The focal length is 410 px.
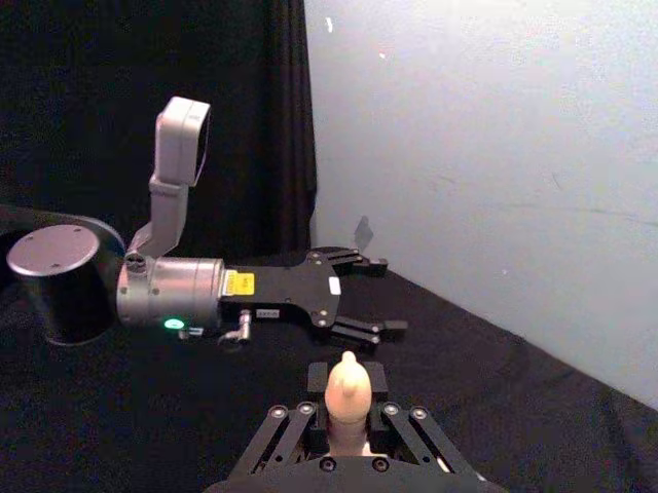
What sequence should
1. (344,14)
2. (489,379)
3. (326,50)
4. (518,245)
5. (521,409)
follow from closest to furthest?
(521,409) → (489,379) → (518,245) → (344,14) → (326,50)

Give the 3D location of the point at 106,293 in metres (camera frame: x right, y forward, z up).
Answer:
(-0.168, 0.306, -0.035)

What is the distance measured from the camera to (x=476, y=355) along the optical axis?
1.551 ft

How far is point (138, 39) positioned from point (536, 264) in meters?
0.806

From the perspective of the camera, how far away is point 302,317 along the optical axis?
0.320 m

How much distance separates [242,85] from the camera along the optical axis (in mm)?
892

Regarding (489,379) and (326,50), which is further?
(326,50)

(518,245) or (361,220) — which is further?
(361,220)

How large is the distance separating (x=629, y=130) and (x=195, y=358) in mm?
510

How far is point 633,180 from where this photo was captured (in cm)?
38.0

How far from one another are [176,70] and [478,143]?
629 millimetres

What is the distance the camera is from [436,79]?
580 millimetres

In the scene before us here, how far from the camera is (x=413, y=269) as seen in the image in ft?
2.269

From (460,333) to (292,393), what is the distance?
0.785 feet

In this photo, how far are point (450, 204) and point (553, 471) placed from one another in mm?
366

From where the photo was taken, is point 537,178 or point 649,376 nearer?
point 649,376

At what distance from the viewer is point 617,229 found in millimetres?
399

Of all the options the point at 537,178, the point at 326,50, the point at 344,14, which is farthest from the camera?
the point at 326,50

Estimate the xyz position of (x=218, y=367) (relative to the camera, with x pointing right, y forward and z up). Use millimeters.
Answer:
(-123, 459, -137)

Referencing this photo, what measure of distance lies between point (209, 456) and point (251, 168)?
71.8 cm

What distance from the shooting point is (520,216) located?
49.4 cm

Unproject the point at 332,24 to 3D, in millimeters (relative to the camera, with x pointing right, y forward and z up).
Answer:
(12, 793, 440)

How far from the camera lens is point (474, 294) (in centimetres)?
57.9
